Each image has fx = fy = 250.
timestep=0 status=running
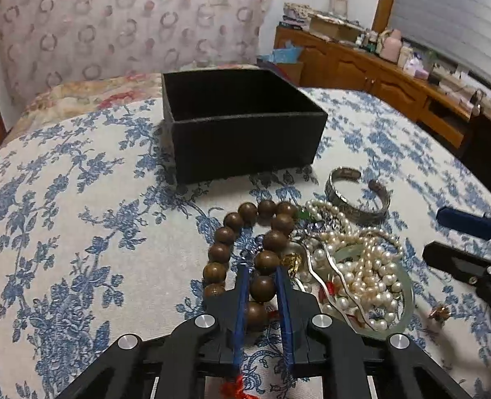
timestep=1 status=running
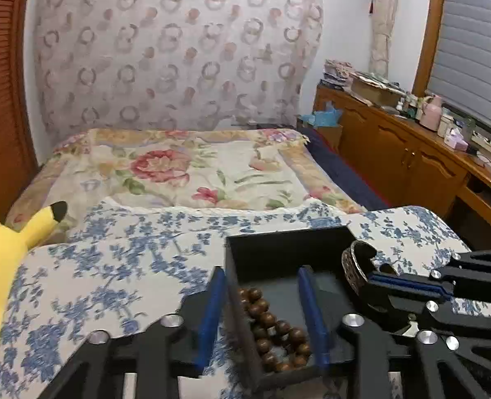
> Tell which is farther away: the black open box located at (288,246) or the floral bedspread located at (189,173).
the floral bedspread
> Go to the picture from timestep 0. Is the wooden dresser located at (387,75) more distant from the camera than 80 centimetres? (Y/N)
Y
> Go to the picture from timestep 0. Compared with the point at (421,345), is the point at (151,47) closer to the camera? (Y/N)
N
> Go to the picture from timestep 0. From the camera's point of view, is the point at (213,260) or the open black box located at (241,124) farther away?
the open black box located at (241,124)
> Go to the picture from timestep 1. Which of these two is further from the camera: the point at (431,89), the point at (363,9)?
the point at (363,9)
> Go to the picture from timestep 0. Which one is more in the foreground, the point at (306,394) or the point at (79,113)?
the point at (306,394)
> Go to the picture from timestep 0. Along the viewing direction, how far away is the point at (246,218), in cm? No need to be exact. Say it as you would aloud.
seventeen centimetres
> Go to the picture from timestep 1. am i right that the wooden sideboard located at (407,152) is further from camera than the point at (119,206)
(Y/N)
Y
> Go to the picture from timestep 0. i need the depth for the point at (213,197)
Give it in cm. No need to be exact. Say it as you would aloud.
nineteen centimetres
